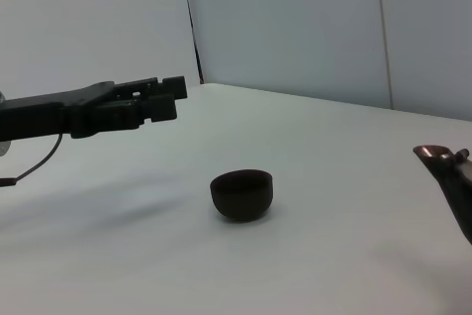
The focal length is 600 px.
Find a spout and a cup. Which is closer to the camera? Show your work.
Spout: pixel (445, 158), depth: about 30.4 cm
Cup: pixel (240, 192), depth: about 47.6 cm
Comparison: 30.4 < 47.6
Closer to the camera: spout
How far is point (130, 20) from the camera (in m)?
0.950
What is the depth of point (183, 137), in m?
0.740
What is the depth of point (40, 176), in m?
0.679
